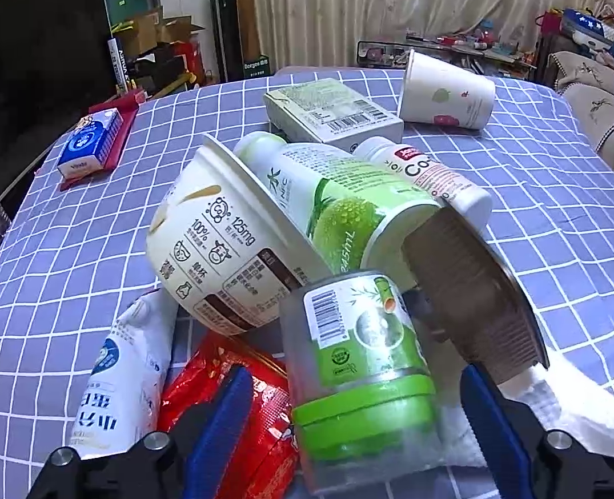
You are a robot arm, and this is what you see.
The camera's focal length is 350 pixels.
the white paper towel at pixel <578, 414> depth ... 9.8 cm
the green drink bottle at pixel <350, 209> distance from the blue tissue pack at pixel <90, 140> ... 29.9 cm
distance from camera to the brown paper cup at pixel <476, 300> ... 10.3 cm
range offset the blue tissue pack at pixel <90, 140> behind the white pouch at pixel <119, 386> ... 18.4 cm
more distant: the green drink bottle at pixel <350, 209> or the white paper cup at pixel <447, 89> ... the white paper cup
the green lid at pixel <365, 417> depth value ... 9.1 cm
